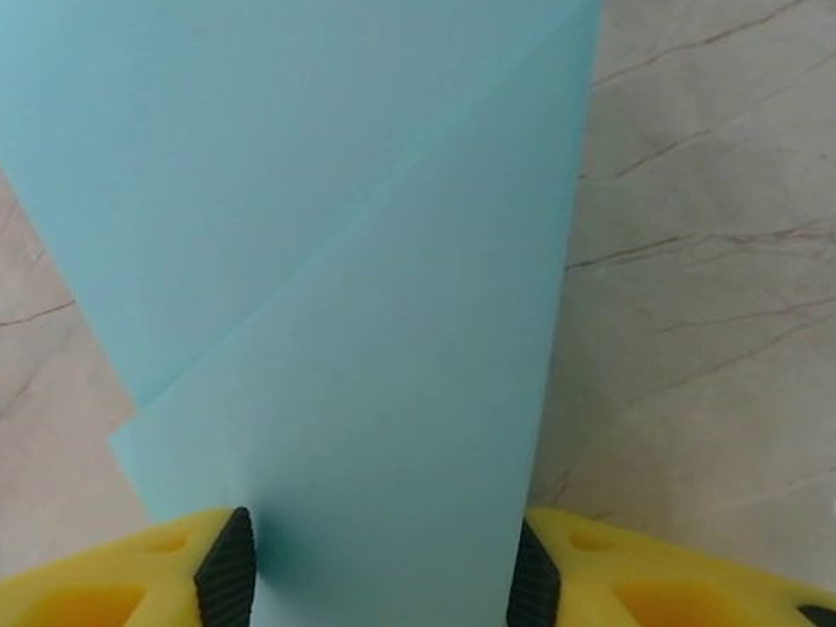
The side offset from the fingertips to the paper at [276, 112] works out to 0.015 m to the left.
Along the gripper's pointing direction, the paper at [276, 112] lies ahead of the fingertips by 0.034 m.
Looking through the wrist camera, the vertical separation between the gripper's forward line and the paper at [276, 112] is 0.053 m up.
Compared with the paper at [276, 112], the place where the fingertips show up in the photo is lower.
